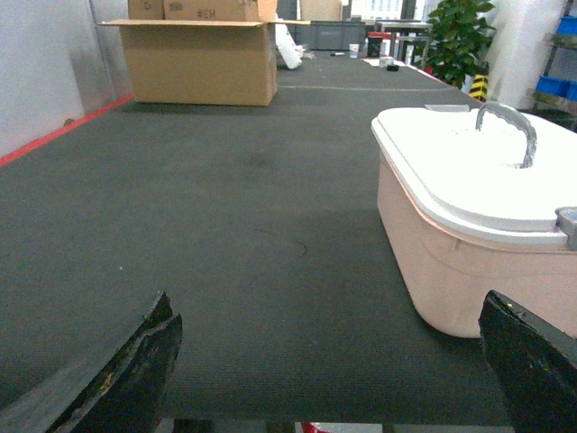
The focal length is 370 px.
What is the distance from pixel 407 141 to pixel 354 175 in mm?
314

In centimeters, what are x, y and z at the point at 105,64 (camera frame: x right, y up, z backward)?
(-63.5, 53.7, -120.9)

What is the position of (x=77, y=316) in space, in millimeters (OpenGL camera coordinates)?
(-235, -98, -390)

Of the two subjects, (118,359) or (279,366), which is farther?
(279,366)

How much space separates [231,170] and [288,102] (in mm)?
629

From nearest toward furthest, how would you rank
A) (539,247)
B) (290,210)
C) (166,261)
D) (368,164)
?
(539,247), (166,261), (290,210), (368,164)

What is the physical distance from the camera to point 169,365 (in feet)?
0.305

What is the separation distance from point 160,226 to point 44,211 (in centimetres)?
20.5

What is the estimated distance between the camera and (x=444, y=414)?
319 millimetres

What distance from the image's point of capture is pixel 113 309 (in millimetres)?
398

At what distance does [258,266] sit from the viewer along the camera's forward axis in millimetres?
464

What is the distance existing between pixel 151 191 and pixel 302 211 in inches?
10.88

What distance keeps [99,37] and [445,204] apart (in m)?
1.308

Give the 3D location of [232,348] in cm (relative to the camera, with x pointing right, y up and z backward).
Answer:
(-6.3, -12.1, -35.7)

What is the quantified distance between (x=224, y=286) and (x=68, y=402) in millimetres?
374

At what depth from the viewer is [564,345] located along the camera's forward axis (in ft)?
0.244

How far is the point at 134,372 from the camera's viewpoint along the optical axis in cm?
7.6

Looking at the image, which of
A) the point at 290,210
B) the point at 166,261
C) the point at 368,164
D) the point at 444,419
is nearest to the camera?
the point at 444,419

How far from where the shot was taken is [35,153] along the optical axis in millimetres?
811

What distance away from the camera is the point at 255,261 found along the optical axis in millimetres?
474

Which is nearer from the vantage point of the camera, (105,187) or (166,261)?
(166,261)

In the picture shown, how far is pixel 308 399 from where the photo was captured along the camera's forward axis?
327 millimetres

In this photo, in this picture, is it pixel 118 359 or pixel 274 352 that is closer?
pixel 118 359
